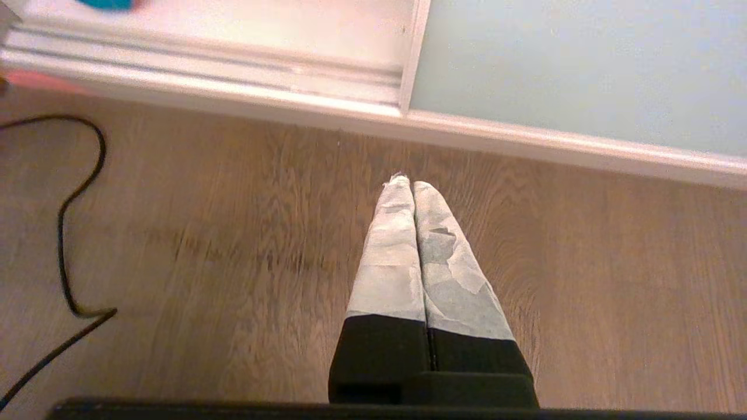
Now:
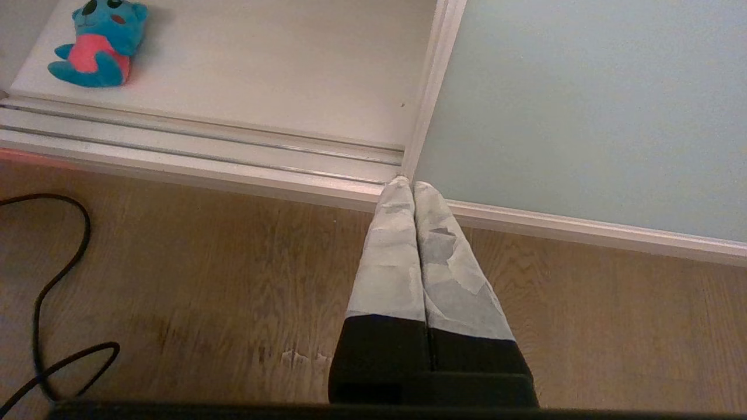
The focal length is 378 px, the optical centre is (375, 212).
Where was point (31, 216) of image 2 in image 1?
[48, 136]
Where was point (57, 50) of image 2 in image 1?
out of view
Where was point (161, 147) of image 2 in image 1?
[171, 69]
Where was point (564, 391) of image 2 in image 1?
[555, 297]
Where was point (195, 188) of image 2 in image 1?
[205, 112]
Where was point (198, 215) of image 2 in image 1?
[207, 137]
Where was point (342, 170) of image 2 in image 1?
[346, 90]
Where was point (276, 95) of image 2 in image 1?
[282, 20]
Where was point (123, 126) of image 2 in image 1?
[134, 49]
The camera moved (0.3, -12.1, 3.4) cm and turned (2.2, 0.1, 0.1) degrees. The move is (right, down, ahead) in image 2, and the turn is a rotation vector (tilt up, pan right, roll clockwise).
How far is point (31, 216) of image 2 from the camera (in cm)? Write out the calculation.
In image 1: (48, 136)
Lens distortion: small
With the camera's turn undone = (48, 136) rotated by (-2.2, -0.1, -0.1) degrees = (49, 151)
Shift in y = 151 - 216 = -65 px
Pixels from centre = 151 - 212 = -61 px
Depth = (focal length × move down - pixels from centre × move ahead) / shift = (378 × (-12.1) - (-61) × 3.4) / (-65) = (-4573.8 - (-207.4)) / (-65) = -4366.4 / (-65) = 67.2 cm
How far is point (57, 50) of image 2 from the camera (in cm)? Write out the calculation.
In image 1: out of view, so can't triangulate
Depth ≈ 65.4 cm
